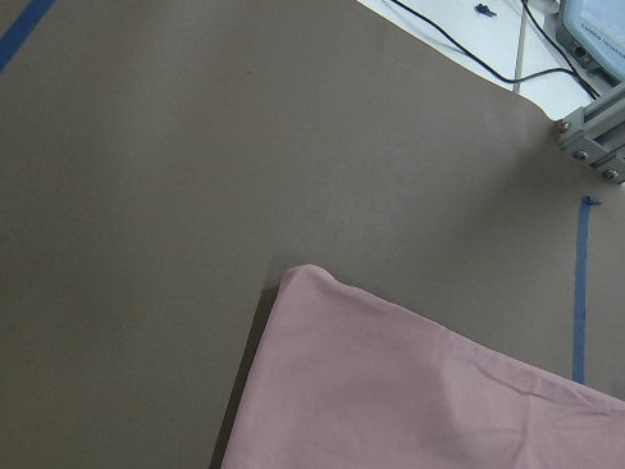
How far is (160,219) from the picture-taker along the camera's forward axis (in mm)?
311

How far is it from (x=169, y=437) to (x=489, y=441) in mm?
187

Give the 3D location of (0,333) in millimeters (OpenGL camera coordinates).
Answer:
(-136, -43, -255)

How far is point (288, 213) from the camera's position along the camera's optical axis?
13.76 inches

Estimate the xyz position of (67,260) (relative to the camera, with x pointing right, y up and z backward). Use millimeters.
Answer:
(-117, -13, -281)

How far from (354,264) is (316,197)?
4.6 centimetres

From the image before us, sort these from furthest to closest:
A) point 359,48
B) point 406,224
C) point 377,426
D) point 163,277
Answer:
point 359,48 > point 406,224 > point 377,426 > point 163,277

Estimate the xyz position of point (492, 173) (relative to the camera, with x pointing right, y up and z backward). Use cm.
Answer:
(13.2, 4.5, -44.3)

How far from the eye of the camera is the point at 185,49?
0.362 meters

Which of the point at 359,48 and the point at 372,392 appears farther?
the point at 359,48

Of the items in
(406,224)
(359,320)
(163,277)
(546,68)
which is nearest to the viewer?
(163,277)

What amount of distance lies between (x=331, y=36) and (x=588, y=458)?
32.5cm

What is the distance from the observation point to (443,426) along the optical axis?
0.338 meters

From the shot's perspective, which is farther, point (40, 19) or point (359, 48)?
point (359, 48)

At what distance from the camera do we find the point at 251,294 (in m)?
0.318

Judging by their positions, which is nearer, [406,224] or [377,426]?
[377,426]

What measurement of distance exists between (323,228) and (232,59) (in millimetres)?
123

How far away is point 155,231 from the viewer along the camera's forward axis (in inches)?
12.09

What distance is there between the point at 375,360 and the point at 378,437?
41 millimetres

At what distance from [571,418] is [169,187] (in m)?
0.287

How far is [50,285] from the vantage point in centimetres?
27.3

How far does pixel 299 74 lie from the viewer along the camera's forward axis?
1.297ft

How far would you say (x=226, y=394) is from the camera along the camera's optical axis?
0.955 feet
